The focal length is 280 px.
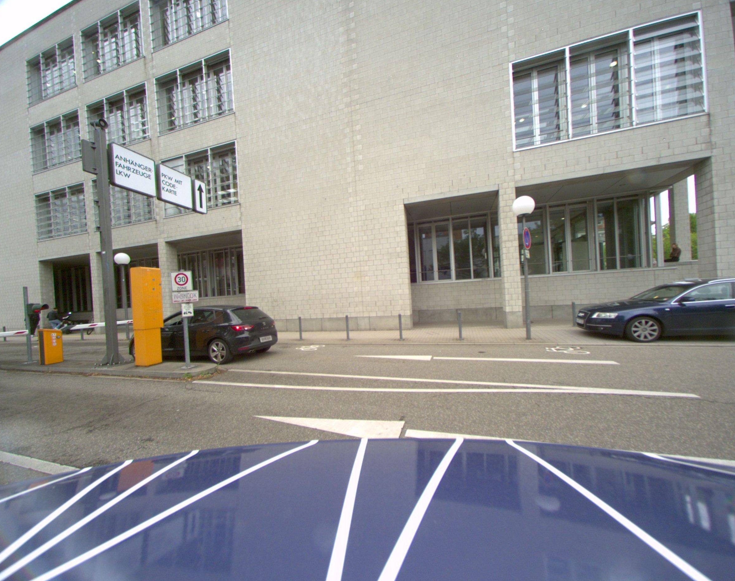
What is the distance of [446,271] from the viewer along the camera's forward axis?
13.3 metres

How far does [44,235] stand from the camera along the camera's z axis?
1797cm

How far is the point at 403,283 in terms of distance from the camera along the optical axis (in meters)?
10.7

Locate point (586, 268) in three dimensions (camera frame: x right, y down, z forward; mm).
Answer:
(9451, -934, 12323)

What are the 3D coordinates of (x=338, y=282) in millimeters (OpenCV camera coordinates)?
(-1198, -313, 11504)

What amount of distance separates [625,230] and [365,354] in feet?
45.1

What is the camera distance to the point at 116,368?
257 inches

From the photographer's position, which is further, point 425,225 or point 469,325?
point 425,225

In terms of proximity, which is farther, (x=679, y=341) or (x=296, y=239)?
(x=296, y=239)

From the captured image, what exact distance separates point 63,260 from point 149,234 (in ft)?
26.1

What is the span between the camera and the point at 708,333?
6.34 metres

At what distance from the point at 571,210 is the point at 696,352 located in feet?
30.9

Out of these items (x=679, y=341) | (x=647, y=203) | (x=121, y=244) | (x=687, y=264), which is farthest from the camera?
(x=121, y=244)

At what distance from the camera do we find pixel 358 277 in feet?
36.8

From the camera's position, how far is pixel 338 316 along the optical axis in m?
11.5

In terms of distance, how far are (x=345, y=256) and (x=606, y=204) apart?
12325 millimetres

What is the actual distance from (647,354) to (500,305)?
5882 millimetres

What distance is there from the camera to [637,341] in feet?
22.2

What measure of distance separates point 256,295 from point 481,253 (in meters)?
15.1

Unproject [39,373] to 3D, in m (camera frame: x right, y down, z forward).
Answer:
(-8.13, 2.05, 6.85)

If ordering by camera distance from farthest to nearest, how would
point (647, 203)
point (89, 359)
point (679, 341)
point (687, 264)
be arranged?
1. point (687, 264)
2. point (647, 203)
3. point (89, 359)
4. point (679, 341)

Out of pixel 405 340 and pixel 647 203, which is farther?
pixel 647 203

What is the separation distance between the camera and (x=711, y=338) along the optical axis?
6349 millimetres
